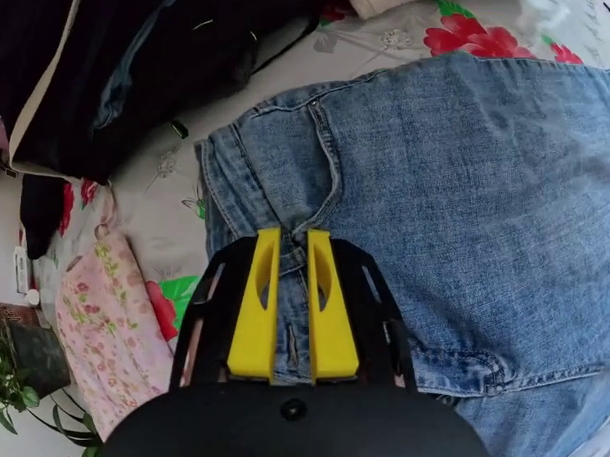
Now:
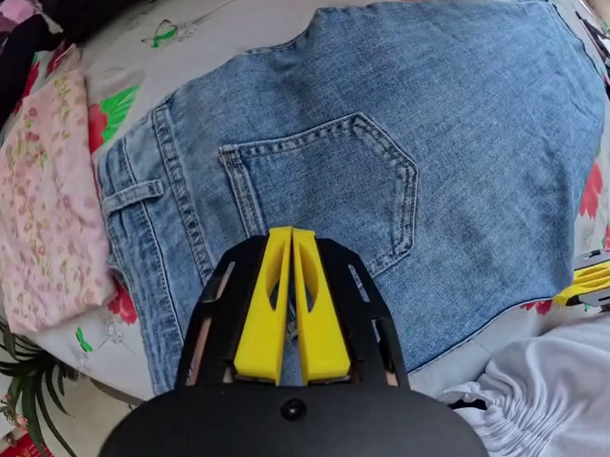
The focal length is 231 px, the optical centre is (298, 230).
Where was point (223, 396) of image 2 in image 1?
on the gripper
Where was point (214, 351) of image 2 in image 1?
on the gripper
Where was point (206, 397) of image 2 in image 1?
on the gripper
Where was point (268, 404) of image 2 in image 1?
on the gripper
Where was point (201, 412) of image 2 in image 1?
on the gripper
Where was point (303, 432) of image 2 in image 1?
on the gripper
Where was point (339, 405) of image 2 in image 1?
on the gripper
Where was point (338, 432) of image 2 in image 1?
on the gripper
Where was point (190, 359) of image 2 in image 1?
on the gripper
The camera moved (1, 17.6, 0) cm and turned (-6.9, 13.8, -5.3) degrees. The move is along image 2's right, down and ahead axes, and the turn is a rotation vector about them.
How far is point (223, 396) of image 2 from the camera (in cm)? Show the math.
In image 1: it moves with the camera, so can't triangulate
Depth by eye ≈ 4.7 cm
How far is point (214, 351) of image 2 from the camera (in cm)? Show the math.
In image 1: it moves with the camera, so can't triangulate
Depth by eye ≈ 6.3 cm
